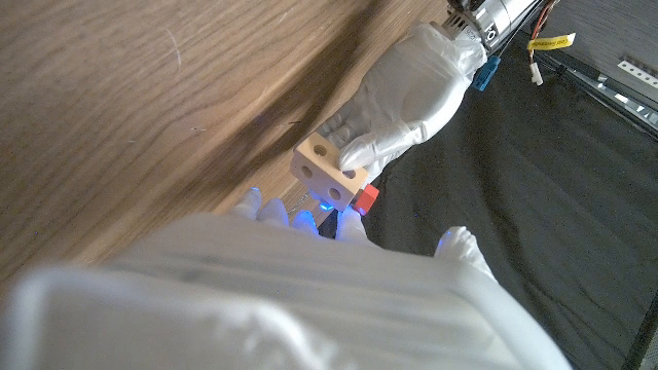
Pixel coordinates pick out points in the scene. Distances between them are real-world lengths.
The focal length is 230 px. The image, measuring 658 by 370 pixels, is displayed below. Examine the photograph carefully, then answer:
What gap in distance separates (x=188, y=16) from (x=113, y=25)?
3.7 cm

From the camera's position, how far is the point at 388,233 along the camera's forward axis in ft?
2.295

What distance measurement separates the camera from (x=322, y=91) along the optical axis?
11.14 inches

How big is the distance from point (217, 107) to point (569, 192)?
99.8 cm

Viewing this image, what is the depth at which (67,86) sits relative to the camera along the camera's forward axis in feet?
0.372

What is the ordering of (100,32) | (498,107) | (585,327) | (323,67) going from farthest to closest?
(498,107)
(585,327)
(323,67)
(100,32)

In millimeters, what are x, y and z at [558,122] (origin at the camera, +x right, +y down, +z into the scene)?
(785, -226, 796)

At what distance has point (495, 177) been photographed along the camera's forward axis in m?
0.743

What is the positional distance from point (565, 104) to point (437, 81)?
0.972m

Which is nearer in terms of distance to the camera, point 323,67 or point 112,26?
point 112,26

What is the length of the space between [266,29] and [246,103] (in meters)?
0.057

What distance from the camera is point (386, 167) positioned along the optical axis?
768 mm

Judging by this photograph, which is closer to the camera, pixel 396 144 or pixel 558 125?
pixel 396 144

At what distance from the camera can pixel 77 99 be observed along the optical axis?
0.390ft

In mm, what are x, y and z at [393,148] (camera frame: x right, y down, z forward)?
(55, -38, 212)

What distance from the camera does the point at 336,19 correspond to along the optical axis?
8.89 inches

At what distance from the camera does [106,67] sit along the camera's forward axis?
120 mm

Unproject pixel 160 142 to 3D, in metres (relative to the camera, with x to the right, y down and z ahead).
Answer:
(-0.126, -0.034, 0.166)

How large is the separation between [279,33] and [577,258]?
3.089ft

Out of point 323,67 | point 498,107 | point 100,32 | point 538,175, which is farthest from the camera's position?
point 498,107

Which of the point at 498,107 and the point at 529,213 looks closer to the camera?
the point at 529,213

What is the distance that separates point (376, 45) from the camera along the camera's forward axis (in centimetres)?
31.5
